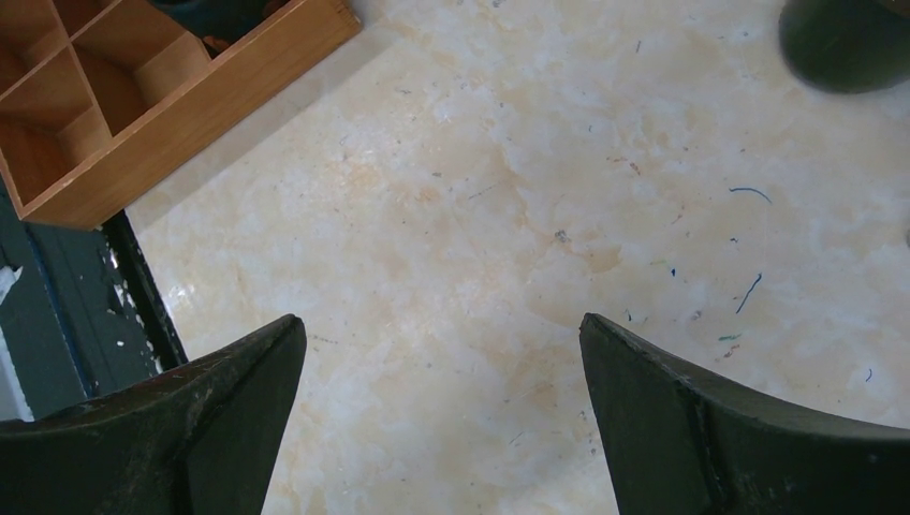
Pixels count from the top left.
the wooden compartment tray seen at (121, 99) fingertip range ... 32.0 cm.
tool tip to the green bottle ... 22.2 cm.
